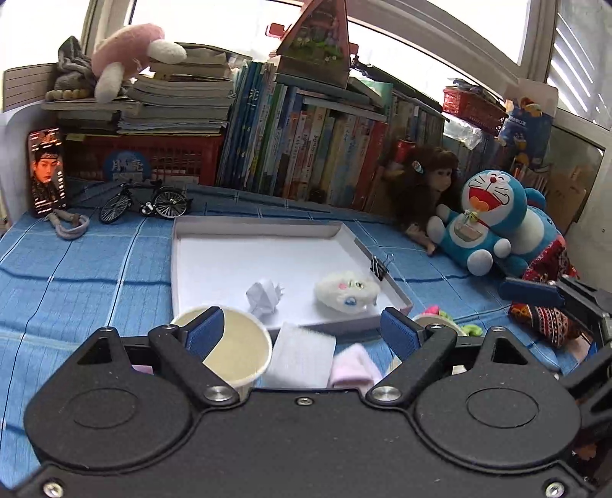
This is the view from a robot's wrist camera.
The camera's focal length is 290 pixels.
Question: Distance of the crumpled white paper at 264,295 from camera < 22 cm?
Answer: No

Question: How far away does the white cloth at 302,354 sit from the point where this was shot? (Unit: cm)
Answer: About 24.4 cm

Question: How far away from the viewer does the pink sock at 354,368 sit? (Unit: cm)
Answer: About 24.3 cm

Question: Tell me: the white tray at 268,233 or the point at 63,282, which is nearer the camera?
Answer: The point at 63,282

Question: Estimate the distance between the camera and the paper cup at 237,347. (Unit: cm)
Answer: About 20.3 cm

